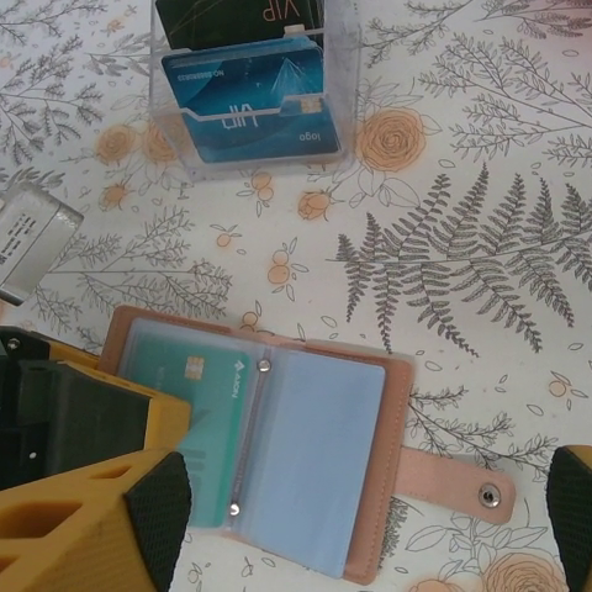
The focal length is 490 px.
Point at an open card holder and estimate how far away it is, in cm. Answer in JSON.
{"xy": [328, 431], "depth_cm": 24.0}
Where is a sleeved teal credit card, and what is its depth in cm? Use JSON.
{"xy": [199, 401], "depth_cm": 25.0}
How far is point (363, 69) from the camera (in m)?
0.291
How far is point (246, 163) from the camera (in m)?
0.290
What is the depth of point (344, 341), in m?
0.256
